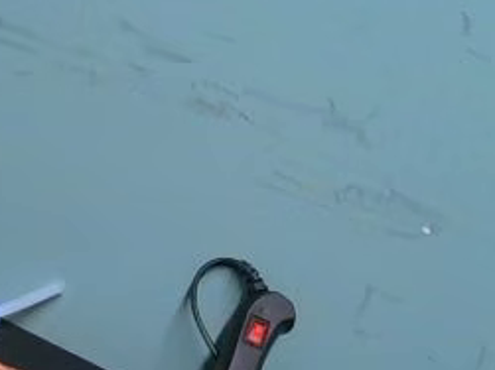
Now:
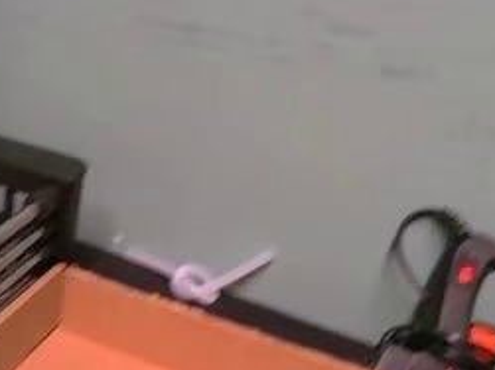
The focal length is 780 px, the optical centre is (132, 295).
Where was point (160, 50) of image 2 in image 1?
out of view
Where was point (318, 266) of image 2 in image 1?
[109, 306]
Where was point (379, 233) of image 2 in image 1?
[175, 278]
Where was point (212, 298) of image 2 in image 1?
out of view
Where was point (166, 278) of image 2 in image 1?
out of view
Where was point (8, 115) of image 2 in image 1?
out of view
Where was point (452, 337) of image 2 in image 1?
out of view
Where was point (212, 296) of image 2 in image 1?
out of view
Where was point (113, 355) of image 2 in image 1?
out of view
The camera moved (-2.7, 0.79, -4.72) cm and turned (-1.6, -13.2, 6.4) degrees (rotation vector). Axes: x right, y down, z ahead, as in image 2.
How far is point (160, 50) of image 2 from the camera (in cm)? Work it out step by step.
Same point in image 1: out of view, so can't triangulate
Depth ≈ 46.2 cm
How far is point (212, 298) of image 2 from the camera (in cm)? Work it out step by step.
Same point in image 1: out of view, so can't triangulate
Depth ≈ 49.4 cm
